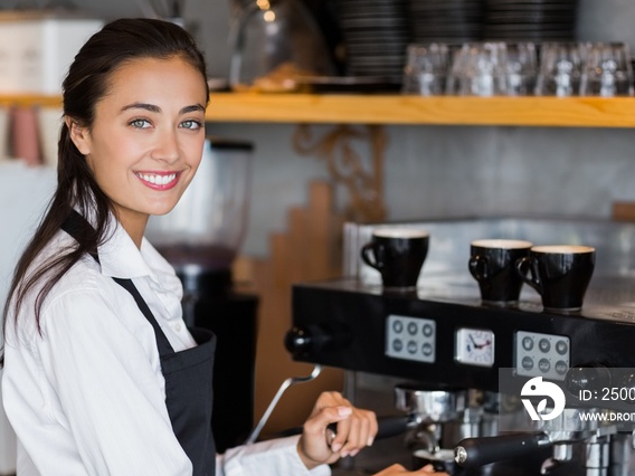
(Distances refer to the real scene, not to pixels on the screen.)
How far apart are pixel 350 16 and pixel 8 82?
1483 mm

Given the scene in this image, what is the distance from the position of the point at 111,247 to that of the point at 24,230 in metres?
1.86

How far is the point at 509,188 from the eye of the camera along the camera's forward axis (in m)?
2.61

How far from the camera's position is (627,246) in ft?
7.16

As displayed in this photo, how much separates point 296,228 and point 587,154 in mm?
901

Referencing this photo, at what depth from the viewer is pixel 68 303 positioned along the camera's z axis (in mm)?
1412

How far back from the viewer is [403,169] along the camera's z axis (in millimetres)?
2854

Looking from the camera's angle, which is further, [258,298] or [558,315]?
[258,298]

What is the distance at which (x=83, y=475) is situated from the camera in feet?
4.77

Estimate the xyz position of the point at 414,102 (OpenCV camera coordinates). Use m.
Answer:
(0.18, -0.26, 2.28)

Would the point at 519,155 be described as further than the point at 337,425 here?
Yes

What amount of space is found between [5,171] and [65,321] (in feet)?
6.65

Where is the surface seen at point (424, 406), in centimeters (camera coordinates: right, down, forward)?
(16, 25, 176)

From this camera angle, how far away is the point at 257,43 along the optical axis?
2.75 metres

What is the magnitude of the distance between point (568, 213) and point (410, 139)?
48 cm

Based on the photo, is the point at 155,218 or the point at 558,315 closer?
the point at 558,315

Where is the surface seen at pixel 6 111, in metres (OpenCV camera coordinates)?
(-0.90, -0.37, 3.46)

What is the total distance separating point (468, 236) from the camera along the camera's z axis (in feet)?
7.26

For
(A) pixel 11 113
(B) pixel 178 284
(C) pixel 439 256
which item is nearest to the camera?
(B) pixel 178 284

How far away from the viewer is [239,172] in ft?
9.93

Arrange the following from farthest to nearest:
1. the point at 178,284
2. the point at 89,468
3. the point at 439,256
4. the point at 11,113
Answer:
the point at 11,113
the point at 439,256
the point at 178,284
the point at 89,468

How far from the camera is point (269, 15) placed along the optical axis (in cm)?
272

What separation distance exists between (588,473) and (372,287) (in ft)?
1.47
